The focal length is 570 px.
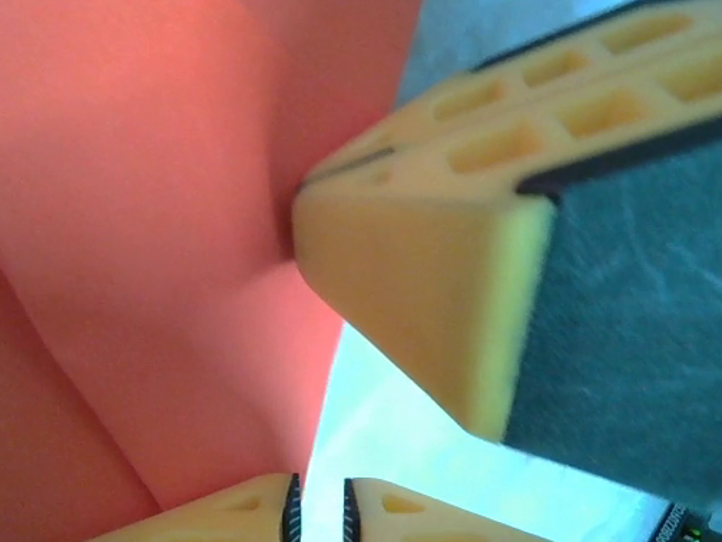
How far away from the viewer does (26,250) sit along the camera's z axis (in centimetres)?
5.9

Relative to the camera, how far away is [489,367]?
2.57 inches

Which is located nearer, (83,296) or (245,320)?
(83,296)

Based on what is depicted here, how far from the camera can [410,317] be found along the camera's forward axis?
0.07m

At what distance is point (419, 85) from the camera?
10.6 cm

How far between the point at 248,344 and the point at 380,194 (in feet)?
0.11

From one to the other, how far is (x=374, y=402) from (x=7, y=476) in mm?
68

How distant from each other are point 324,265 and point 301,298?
0.040ft

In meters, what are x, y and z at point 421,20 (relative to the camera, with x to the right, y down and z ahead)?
(0.011, -0.044, 0.103)

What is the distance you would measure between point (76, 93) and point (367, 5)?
50mm

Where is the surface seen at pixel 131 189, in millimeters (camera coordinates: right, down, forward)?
(-28, -10, 67)

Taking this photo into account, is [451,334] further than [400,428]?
No

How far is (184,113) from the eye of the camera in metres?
0.07

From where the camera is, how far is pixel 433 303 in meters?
0.07

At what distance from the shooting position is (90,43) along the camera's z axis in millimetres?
62

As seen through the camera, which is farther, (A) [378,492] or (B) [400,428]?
(B) [400,428]

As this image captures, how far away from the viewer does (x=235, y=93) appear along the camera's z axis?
0.08 meters

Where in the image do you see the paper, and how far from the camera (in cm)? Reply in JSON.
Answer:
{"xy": [85, 235], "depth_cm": 6.3}
